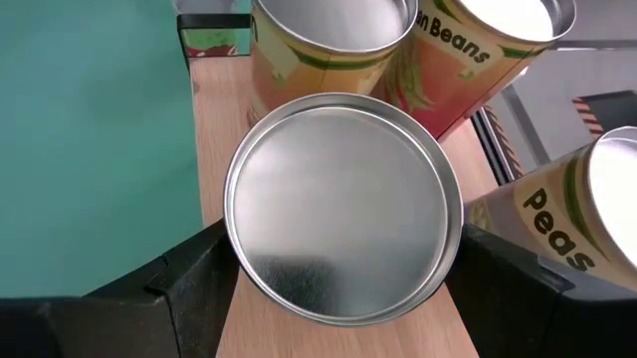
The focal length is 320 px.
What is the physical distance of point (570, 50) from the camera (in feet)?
6.072

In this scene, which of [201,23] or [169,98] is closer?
[201,23]

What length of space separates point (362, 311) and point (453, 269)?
1.18 inches

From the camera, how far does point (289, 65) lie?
12.7 cm

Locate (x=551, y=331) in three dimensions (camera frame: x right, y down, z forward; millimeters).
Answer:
(44, 29, 60)

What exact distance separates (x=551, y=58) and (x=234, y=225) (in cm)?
227.3

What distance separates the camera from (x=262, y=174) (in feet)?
0.311

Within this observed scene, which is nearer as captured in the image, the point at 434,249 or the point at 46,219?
the point at 434,249

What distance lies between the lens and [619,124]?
66.57 inches

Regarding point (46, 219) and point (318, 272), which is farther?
point (46, 219)

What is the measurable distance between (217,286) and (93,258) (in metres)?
0.277

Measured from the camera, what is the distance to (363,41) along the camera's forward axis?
4.78 inches

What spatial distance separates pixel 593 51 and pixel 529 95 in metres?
0.663

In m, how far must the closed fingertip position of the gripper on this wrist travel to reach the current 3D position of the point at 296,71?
0.066

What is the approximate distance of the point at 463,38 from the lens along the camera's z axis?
0.477ft

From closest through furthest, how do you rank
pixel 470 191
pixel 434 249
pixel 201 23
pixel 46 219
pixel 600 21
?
pixel 434 249
pixel 201 23
pixel 470 191
pixel 46 219
pixel 600 21

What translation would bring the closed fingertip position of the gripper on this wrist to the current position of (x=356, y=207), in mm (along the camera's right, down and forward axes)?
(1, -10, -12)

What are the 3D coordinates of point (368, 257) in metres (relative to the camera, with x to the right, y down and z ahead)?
(0.015, 0.022, 0.092)

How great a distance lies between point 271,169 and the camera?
3.77 inches

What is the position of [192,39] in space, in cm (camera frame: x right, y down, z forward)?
(-7.7, -8.5, 19.9)

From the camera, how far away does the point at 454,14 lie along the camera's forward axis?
0.465 ft

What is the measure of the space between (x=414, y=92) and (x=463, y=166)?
0.240ft

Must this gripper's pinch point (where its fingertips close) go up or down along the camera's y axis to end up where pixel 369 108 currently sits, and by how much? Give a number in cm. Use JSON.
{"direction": "up", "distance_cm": 4.1}

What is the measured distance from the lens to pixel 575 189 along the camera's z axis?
0.393ft

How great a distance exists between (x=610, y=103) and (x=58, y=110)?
2.356 metres

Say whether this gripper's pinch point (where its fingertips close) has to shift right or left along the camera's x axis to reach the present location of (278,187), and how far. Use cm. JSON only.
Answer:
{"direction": "left", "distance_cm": 2.2}

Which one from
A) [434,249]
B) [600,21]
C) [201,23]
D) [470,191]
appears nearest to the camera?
[434,249]
